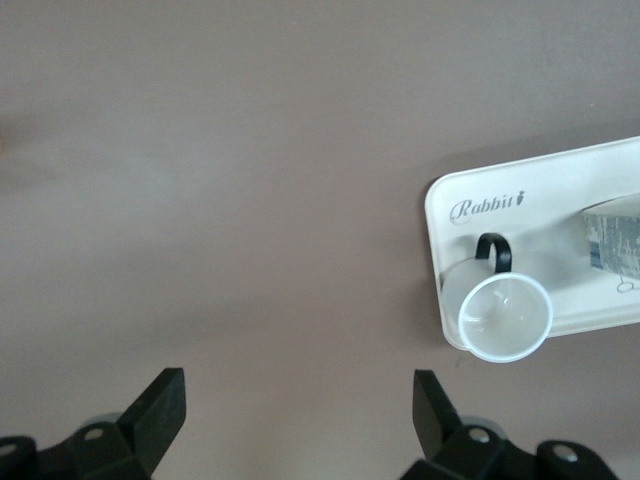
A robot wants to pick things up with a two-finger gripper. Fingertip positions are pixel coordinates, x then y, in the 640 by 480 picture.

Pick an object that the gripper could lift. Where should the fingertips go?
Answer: [[501, 294], [540, 259]]

